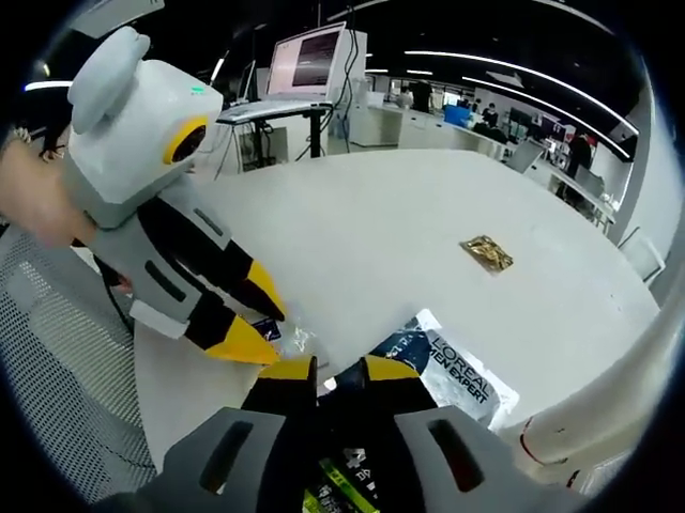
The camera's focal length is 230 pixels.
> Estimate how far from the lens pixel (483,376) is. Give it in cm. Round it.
13 centimeters.
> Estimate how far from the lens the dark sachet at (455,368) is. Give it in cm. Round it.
14 centimeters.
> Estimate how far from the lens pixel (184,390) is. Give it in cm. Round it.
11 centimeters.
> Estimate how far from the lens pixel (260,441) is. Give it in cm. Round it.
4 centimeters.
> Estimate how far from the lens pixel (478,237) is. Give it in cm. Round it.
27 centimeters.
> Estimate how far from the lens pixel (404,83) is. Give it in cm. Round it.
414 centimeters.
